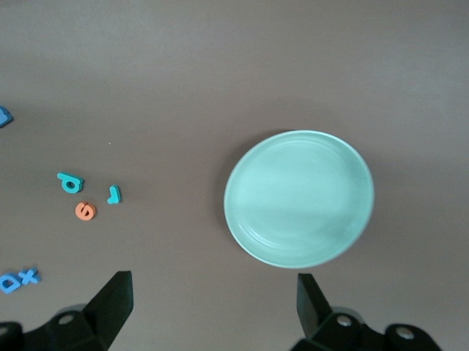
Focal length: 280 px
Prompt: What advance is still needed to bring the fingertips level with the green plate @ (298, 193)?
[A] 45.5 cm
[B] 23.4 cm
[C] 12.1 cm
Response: [B]

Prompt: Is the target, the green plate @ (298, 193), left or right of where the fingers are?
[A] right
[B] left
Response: [A]

